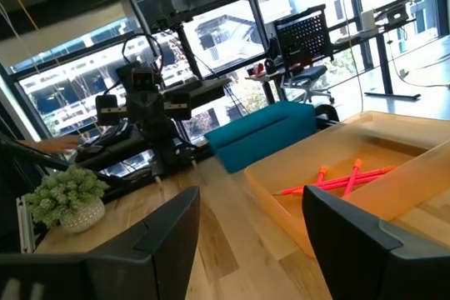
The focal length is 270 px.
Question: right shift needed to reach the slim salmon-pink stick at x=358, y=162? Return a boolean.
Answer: True

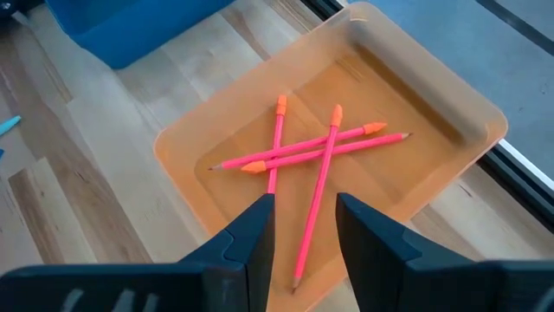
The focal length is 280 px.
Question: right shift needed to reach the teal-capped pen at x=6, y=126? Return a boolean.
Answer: False

